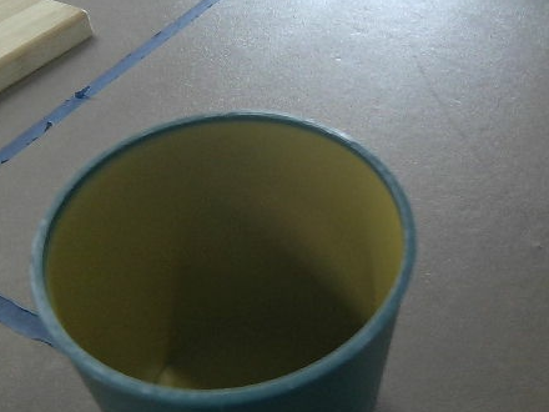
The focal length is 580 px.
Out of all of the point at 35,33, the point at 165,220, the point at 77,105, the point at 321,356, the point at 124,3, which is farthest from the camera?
the point at 124,3

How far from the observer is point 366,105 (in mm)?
323

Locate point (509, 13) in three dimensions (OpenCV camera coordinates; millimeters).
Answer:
(164, -135, 396)

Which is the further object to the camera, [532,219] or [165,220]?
[532,219]

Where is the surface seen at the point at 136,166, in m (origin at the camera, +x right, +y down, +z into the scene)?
(-0.036, -0.010, 0.154)

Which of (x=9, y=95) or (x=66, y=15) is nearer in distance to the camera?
(x=9, y=95)

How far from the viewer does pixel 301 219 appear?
174mm

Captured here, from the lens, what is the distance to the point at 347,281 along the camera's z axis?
177 mm

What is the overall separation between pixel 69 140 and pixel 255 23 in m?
0.15

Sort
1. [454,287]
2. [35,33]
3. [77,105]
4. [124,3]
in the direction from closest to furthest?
[454,287] → [77,105] → [35,33] → [124,3]

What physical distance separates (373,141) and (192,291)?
0.15 metres

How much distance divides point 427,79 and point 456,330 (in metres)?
0.17

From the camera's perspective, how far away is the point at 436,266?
24.0 cm

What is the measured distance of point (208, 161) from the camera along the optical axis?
0.538 ft

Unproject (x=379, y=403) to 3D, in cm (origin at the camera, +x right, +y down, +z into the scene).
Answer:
(3.6, 6.8, 19.7)

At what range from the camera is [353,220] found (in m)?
0.16

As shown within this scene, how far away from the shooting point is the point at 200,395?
10.5 centimetres

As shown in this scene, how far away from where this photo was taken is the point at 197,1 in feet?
1.36

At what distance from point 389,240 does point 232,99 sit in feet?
0.67

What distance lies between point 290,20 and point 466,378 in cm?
27.3

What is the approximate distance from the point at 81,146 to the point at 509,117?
227mm

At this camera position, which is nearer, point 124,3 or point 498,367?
point 498,367

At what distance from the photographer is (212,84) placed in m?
0.34
